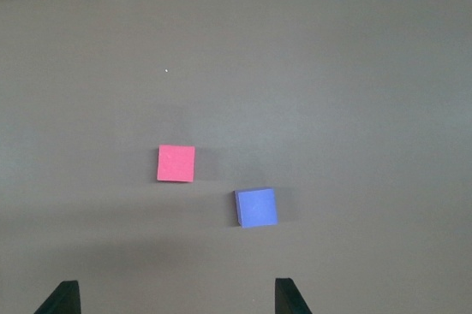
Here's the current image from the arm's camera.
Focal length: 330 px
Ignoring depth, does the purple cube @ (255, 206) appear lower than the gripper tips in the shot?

No

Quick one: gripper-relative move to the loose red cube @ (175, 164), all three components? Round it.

1in to the left, then 1in up, then 15in forward

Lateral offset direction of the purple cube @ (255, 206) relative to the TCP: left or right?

Right

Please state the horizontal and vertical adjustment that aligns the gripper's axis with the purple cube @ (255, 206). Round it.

4in to the right, then 2in down

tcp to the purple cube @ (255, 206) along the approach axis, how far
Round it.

Approx. 15in

